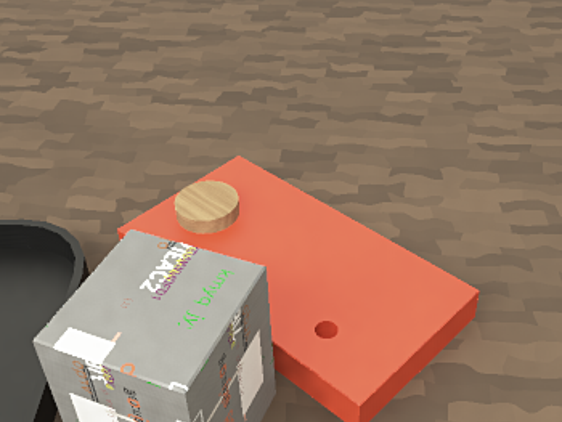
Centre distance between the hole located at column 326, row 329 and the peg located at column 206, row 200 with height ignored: 9.8 cm
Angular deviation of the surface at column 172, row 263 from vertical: 90°
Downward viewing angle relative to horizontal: 40°
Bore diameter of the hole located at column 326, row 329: 1.0 cm
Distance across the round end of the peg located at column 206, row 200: 3.2 cm
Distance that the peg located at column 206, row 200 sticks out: 0.8 cm
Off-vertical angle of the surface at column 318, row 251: 90°
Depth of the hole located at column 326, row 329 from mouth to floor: 0.9 cm
